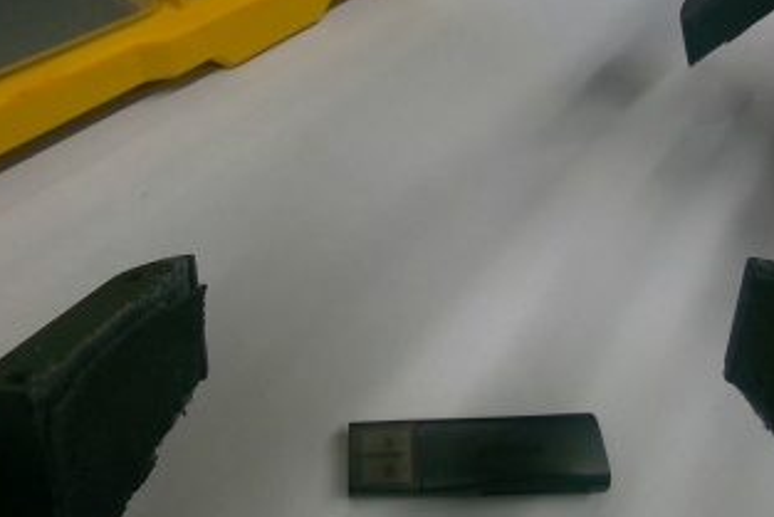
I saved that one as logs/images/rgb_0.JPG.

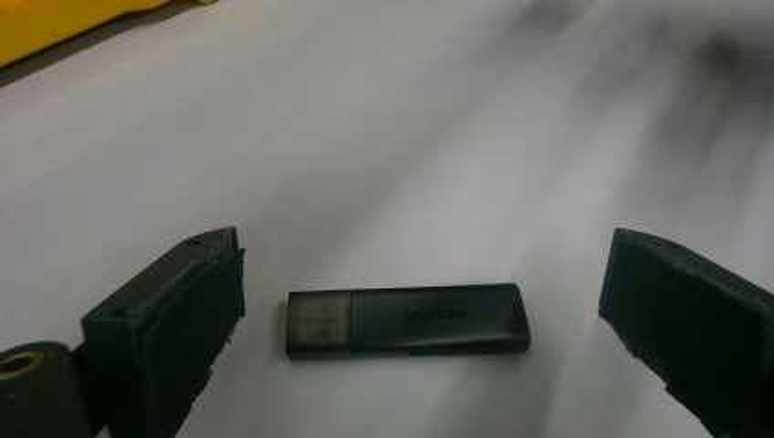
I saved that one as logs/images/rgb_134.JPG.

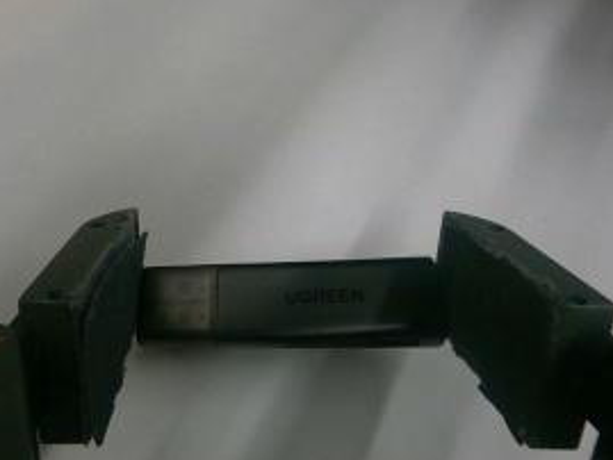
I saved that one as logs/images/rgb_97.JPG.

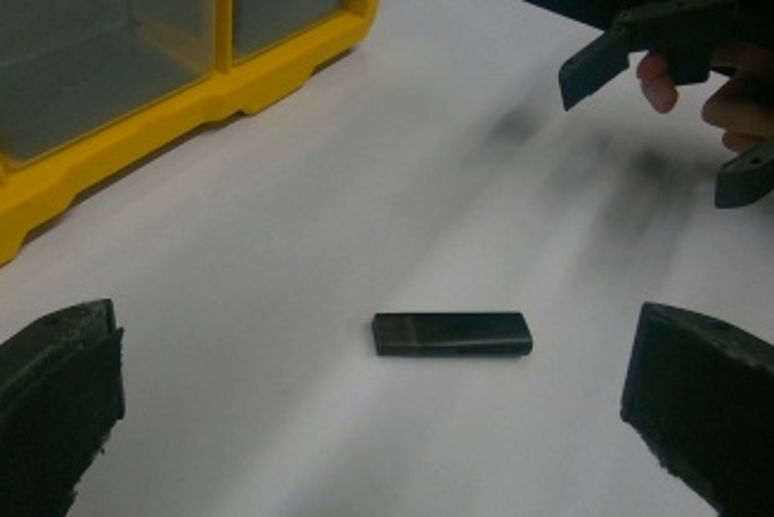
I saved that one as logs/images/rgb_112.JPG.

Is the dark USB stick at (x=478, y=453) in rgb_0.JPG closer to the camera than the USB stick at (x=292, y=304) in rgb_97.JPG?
No
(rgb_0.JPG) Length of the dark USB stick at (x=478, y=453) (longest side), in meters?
0.061
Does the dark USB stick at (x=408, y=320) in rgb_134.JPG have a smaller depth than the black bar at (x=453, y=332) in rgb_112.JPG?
Yes
